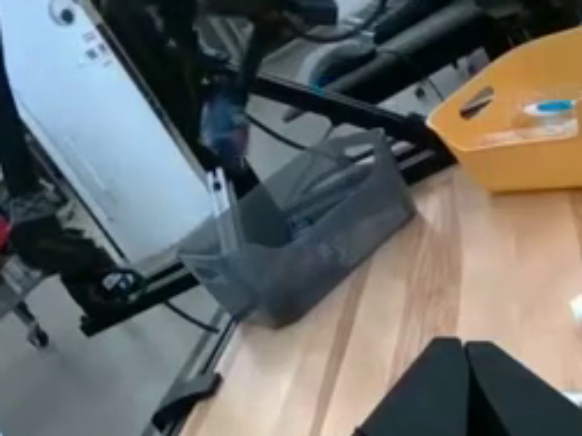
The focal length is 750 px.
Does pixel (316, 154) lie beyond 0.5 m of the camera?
yes
